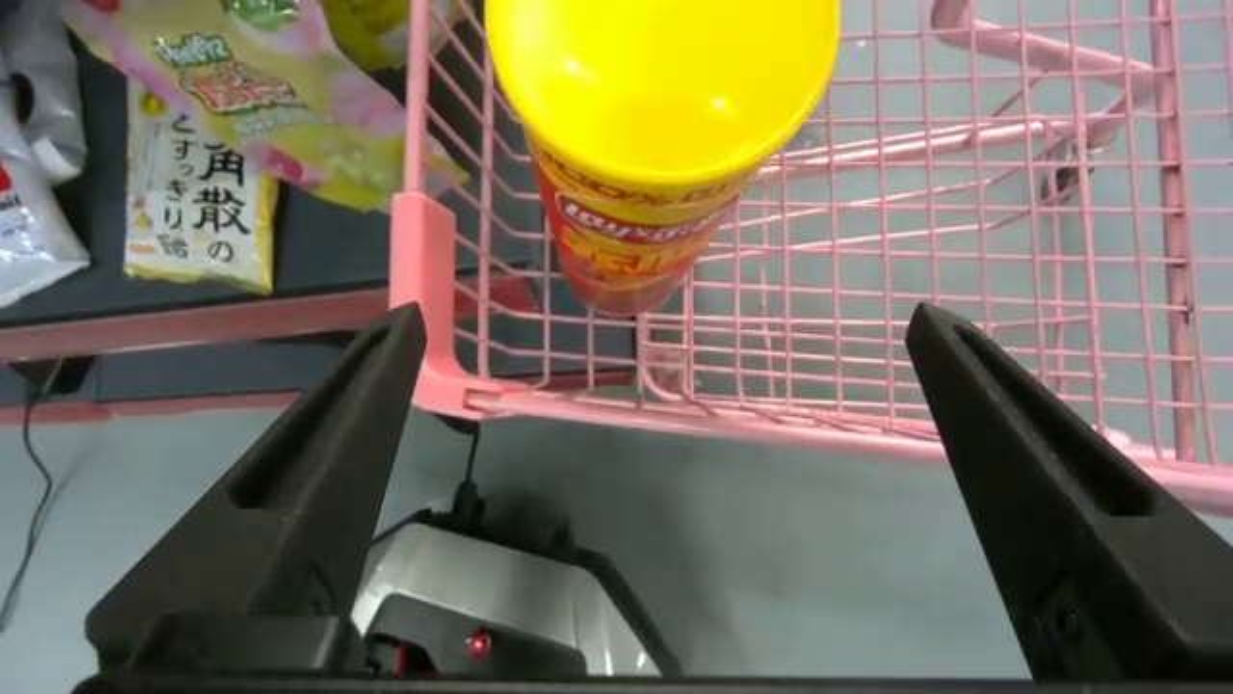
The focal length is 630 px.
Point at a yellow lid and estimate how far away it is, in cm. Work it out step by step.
Pixel: (665, 87)
Edges: (507, 92), (821, 92)
Size in pixels = 821 - 507 = 314 px
Physical size ≈ 5.7 cm
Distance = focal length · physical size / size in pixels = 630 · 5.7 / 314 = 11.4 cm
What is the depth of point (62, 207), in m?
0.530
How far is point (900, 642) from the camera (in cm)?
88.5
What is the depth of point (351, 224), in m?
0.477
